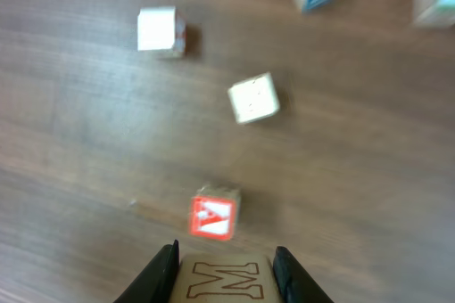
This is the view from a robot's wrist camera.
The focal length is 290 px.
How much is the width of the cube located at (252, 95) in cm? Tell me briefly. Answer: Around 3.5 centimeters across.
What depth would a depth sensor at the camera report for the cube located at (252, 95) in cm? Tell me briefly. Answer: Around 23.2 centimeters.
